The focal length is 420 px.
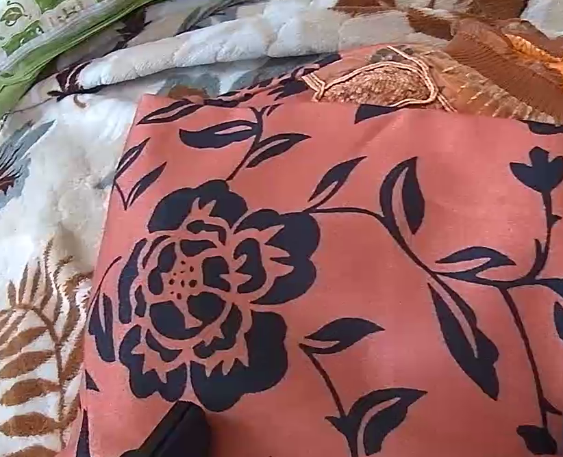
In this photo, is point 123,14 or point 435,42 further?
point 123,14

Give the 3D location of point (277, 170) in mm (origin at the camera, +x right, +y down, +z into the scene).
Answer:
(-2, -21, 154)

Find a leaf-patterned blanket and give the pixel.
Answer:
[11,292]

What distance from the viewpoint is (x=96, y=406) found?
12.6 cm

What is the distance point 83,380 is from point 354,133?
136mm

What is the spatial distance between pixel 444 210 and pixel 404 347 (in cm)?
4.7

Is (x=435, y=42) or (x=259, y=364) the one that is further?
(x=435, y=42)

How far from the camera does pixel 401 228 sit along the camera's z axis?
0.127 meters

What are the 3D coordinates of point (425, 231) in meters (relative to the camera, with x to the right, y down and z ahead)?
(0.044, 0.001, 0.124)

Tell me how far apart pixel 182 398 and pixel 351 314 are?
58 mm

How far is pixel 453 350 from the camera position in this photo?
0.337 ft

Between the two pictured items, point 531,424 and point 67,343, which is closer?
point 531,424

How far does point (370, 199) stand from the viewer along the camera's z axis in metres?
0.136

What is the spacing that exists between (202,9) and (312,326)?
29.3 centimetres

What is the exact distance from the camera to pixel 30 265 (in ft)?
0.728

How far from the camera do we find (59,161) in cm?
27.4

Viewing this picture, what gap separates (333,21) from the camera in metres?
0.218

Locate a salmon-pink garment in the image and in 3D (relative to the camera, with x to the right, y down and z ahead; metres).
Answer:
(442, 292), at (0.046, 0.018, 0.112)

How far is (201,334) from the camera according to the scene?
0.125 m
